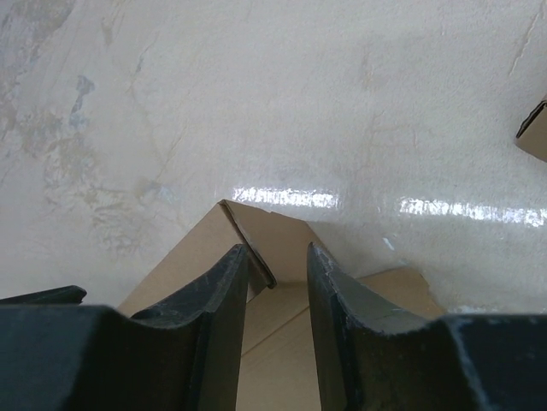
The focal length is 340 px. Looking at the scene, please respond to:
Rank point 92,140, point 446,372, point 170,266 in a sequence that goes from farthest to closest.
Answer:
point 92,140
point 170,266
point 446,372

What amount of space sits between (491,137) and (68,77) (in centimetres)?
41.7

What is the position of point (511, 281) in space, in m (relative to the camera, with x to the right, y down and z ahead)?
(0.129, 0.039, 0.186)

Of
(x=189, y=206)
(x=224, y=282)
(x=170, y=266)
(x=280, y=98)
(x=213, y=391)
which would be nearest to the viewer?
(x=213, y=391)

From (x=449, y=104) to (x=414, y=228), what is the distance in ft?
0.260

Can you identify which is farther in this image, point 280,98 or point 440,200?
point 280,98

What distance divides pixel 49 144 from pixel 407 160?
1.266 feet

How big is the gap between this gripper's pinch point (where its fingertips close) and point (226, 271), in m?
0.045

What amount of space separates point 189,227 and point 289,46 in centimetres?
16.5

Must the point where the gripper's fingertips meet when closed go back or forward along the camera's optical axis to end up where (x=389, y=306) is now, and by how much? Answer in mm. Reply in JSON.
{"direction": "back", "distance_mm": 70}

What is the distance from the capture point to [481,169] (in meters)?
0.196

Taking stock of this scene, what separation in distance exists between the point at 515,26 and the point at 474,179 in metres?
0.090

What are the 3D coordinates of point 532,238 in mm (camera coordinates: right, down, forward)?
(139, 15, 183)

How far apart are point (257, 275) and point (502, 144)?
6.30 inches

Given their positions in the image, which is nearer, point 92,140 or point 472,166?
point 472,166

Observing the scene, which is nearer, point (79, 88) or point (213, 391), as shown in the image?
point (213, 391)

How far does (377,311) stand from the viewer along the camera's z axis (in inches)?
2.97

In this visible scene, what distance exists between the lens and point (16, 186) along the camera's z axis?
1.327 ft

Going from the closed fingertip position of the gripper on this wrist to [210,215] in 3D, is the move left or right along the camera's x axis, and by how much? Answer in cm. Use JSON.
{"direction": "left", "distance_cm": 3.3}

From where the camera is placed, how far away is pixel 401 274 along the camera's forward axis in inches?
8.17

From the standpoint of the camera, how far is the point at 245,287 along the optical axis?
0.128 m

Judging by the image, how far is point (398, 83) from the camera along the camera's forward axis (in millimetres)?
219

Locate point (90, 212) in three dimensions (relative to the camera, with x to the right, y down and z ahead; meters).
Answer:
(-0.196, 0.002, 0.343)

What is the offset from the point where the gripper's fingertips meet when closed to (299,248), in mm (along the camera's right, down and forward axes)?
(12, 4, 44)

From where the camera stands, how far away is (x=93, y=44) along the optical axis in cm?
35.8

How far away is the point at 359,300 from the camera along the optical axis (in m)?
0.083

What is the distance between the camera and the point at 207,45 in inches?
11.41
